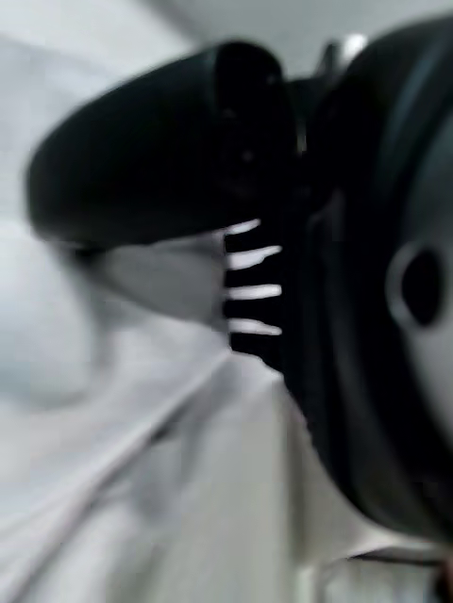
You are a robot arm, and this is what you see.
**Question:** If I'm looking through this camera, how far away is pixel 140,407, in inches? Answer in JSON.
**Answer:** {"answer_in": 3.7}

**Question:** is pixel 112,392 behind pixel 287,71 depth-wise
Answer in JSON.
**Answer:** {"answer": false}

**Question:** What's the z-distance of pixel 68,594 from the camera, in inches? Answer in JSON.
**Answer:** {"answer_in": 3.7}

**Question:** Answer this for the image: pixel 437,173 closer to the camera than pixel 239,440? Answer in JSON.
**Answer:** {"answer": true}

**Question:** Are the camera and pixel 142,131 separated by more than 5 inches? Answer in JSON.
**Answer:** {"answer": false}

